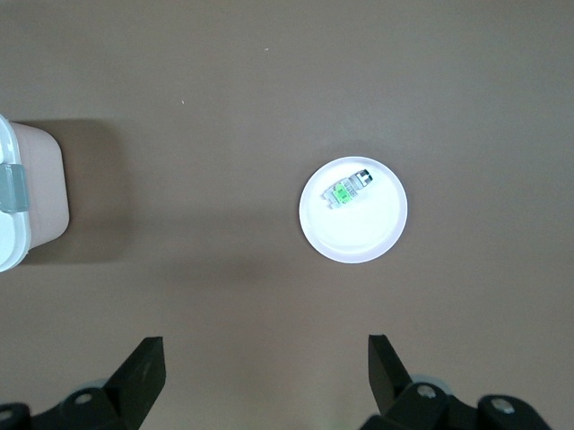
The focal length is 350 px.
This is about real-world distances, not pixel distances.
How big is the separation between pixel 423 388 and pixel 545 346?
70.7cm

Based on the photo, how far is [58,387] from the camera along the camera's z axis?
0.675 metres

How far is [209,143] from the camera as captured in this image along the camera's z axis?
60.0cm

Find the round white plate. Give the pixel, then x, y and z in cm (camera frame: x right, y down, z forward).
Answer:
(354, 242), at (11.6, 4.6, 61.3)

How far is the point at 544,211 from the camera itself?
1.963 ft

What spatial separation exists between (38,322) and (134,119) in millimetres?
432

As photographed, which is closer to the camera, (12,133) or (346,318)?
(12,133)

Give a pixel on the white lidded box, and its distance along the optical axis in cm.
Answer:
(18, 202), 46.8 cm

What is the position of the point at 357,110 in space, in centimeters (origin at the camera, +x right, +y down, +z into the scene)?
(11.5, -17.9, 58.5)

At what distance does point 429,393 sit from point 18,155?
1.869 feet

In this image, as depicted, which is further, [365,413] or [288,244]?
[365,413]

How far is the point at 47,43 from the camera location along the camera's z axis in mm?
583

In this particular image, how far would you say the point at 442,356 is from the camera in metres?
0.641

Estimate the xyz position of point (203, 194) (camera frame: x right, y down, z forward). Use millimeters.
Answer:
(-152, -38, 613)

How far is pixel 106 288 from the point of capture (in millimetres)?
642

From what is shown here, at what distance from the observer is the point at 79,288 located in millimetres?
644

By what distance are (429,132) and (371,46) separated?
0.565 ft

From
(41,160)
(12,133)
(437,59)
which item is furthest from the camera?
(437,59)

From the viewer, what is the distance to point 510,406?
9.3 centimetres
